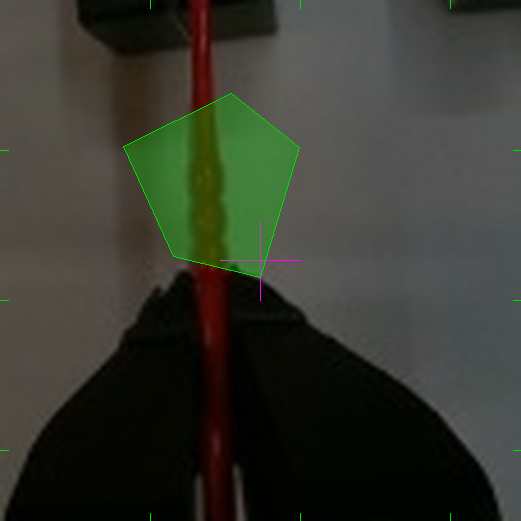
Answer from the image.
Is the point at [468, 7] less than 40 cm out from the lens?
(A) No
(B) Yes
(B)
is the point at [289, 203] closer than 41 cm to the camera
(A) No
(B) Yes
(B)
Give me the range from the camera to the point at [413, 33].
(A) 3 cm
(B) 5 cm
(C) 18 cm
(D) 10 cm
(C)
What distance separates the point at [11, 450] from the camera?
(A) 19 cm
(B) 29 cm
(A)
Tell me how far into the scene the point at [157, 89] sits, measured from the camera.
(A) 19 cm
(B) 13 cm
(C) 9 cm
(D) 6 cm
(A)
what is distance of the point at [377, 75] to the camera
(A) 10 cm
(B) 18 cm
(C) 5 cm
(B)
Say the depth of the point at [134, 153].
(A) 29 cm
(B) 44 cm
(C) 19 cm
(C)
